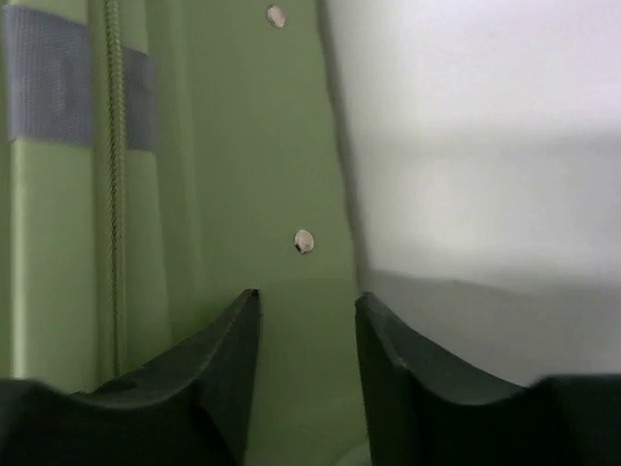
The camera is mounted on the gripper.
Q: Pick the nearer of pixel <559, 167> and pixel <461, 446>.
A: Pixel <461, 446>
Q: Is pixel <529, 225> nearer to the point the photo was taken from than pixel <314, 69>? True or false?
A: True
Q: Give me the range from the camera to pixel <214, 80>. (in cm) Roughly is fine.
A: Approximately 16cm
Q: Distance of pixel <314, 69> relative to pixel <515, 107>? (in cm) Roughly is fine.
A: Approximately 9cm
